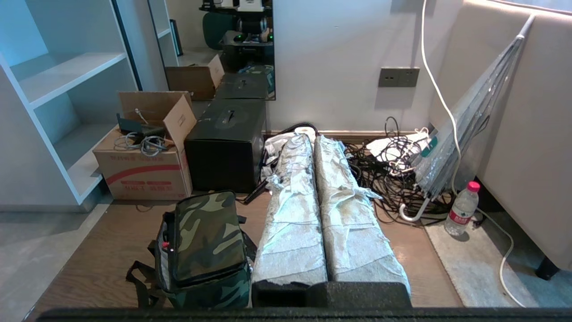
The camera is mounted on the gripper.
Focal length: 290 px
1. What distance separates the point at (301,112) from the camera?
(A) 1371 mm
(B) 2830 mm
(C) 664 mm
A
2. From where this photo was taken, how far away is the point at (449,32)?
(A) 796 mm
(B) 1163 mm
B
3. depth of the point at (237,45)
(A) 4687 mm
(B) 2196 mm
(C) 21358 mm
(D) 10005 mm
B
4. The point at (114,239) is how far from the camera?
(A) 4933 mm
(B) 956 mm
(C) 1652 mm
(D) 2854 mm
B
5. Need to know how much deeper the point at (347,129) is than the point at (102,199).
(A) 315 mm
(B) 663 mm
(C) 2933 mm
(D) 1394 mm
A
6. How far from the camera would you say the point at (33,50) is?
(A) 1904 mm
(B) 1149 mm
B
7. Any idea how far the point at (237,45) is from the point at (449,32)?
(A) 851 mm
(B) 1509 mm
B
